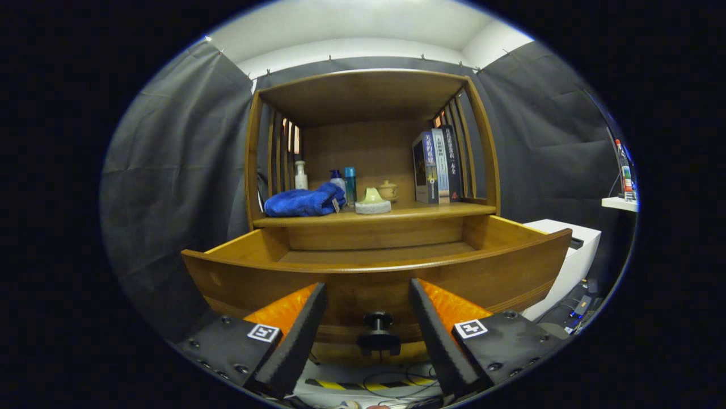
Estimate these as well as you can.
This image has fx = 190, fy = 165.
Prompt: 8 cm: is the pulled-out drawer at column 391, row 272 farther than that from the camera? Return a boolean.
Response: True

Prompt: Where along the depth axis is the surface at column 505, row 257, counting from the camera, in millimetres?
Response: 148 mm

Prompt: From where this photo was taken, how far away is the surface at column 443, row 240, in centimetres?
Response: 47.1 cm

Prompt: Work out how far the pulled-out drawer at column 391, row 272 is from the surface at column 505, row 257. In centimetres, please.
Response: 12.3 cm

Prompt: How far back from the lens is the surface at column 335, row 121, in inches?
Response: 26.0 in

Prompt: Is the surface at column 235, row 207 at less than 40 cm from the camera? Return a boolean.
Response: False

